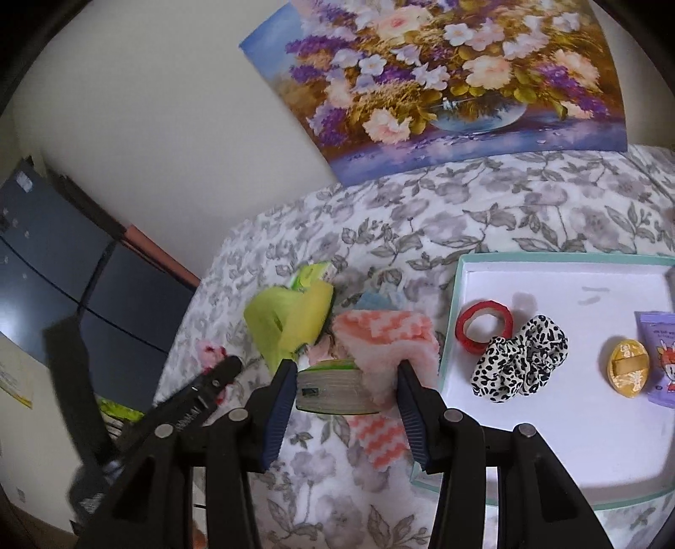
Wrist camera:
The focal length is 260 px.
I'm trying to figure out how much farther back the spot at pixel (x=128, y=375) is than the spot at pixel (x=330, y=508). Any idea? I need it in mm.
816 mm
closer one? the spot at pixel (x=479, y=269) / the spot at pixel (x=492, y=158)
the spot at pixel (x=479, y=269)
which is nearer, the spot at pixel (x=510, y=290) or the spot at pixel (x=496, y=120)
the spot at pixel (x=510, y=290)
Quick check: how far is the spot at pixel (x=496, y=120) from the spot at pixel (x=492, y=158)? I need it in mm.
69 mm
Checking: how far is the spot at pixel (x=536, y=311) from my camera right now? I need it in mm.
205 mm
What is the Euclidean distance between the spot at pixel (x=128, y=375) and the spot at pixel (x=536, y=311)? I need it in mm.
1675 mm
Please compute the straight-line distance between the spot at pixel (x=330, y=508) and the spot at pixel (x=479, y=269). I need it in mm.
316 mm
